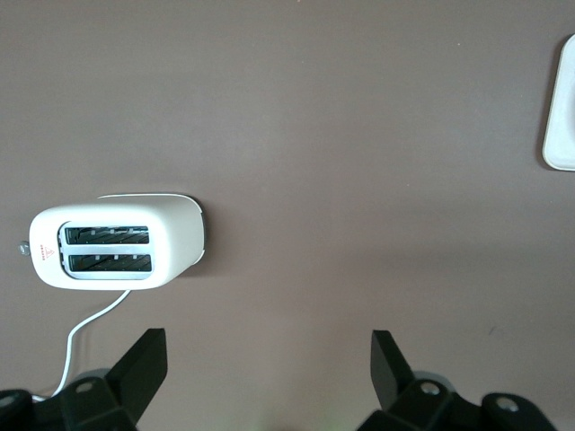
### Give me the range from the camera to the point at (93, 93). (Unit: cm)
Around 62.9 cm.

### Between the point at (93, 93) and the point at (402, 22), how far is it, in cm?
It's about 55.5 cm.

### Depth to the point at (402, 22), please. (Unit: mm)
574 mm, roughly.

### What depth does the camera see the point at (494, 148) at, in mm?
595 mm from the camera.

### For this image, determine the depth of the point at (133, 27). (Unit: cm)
The camera is 60.6 cm from the point at (133, 27).

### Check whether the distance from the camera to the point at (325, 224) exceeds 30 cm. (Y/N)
Y

